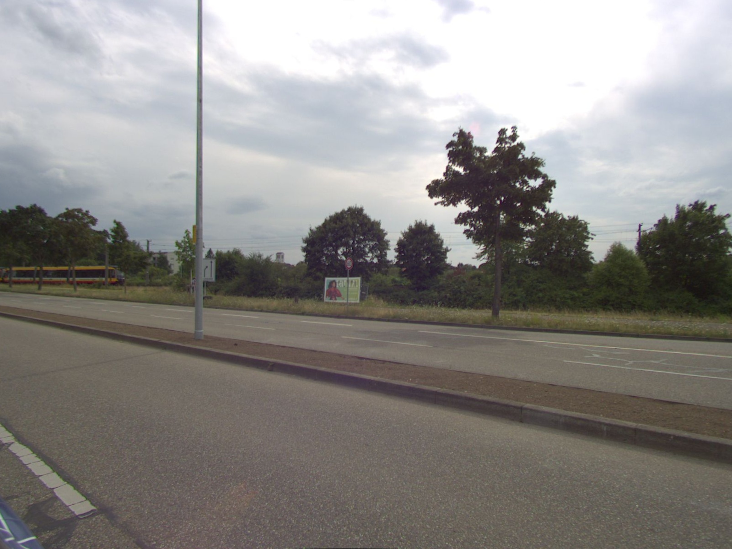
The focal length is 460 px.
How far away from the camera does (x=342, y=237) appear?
52.1 meters

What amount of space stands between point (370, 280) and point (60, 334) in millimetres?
41450

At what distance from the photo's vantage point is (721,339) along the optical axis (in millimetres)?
15697

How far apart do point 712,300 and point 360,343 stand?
4967 centimetres

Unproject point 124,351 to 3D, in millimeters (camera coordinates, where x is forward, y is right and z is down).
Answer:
(10111, -5446, 1690)

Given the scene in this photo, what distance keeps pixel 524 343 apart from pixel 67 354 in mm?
11662

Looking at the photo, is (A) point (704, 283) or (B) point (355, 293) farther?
(A) point (704, 283)

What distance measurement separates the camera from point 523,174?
1946 centimetres

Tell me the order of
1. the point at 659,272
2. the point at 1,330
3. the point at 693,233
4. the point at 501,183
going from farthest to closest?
the point at 659,272
the point at 693,233
the point at 501,183
the point at 1,330

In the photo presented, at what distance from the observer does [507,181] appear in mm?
18466

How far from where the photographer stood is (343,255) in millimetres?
52118

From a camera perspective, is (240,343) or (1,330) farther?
(1,330)

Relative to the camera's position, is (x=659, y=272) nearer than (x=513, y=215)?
No

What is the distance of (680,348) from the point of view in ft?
42.2

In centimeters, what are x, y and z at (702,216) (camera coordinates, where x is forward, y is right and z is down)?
(4686, 3366, -563)

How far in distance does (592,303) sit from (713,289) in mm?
14565

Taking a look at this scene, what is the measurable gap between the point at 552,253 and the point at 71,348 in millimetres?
50481

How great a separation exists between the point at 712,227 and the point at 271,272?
46.9 meters

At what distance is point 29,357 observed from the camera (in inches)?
377

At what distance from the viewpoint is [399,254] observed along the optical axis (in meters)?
56.0

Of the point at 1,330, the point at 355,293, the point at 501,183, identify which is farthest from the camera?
the point at 355,293

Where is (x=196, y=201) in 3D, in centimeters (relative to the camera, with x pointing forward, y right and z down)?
(1022, -384, -160)

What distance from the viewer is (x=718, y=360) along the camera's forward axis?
1026cm
